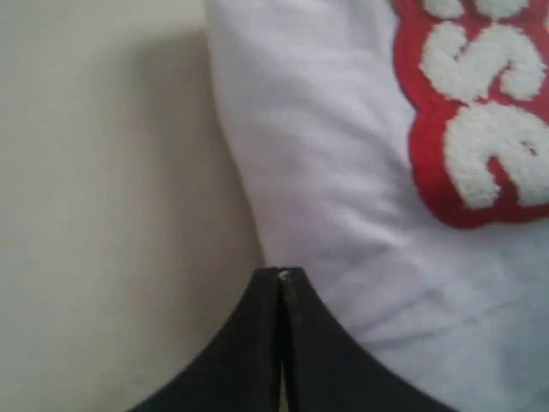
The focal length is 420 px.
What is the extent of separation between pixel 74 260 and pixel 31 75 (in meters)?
0.073

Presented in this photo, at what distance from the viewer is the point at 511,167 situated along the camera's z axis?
152mm

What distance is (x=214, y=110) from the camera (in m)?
0.186

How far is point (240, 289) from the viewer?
17.5 centimetres

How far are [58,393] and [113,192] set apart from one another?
0.072 meters

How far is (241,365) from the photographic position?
71 mm

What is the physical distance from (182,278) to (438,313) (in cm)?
9.5

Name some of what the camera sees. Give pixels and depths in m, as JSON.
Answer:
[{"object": "logo", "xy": [481, 128], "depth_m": 0.156}]

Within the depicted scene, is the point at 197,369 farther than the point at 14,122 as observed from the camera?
No

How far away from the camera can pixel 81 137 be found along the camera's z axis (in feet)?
0.545

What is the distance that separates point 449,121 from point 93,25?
14.7cm

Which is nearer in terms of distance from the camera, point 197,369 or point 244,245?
point 197,369

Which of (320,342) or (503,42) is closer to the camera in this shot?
(320,342)

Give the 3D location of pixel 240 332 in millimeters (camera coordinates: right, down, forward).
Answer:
(-6, 28, 82)

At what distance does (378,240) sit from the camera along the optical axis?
14.3cm

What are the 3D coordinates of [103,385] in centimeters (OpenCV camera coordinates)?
(-6.0, 7.1, 15.2)

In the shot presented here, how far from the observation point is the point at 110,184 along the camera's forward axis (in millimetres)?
166

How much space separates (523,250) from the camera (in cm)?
15.8
